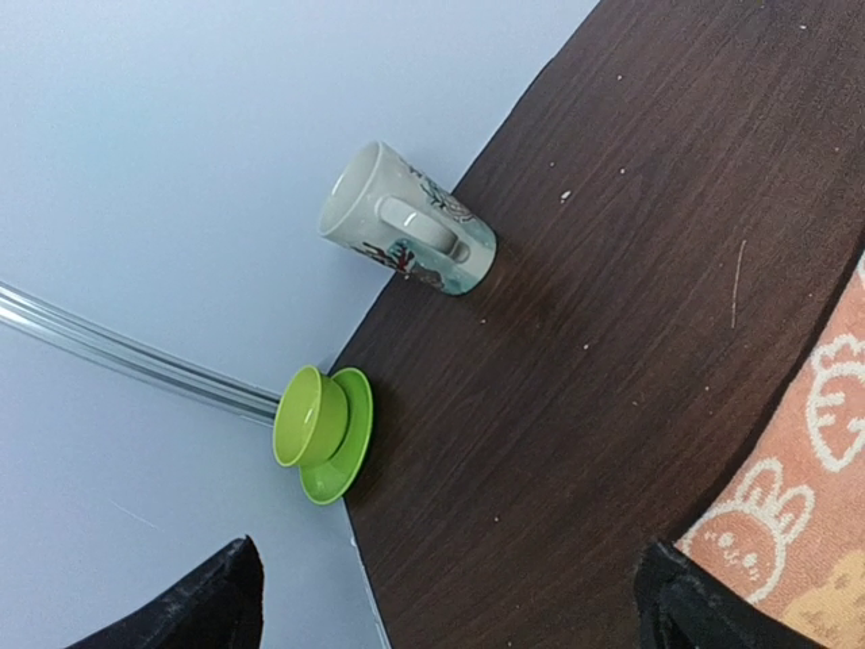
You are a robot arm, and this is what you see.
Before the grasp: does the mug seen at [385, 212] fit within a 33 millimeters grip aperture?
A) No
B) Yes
A)
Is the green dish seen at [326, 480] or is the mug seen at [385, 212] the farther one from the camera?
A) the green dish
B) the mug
A)
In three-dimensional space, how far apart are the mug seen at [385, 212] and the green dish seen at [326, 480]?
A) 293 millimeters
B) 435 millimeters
A)
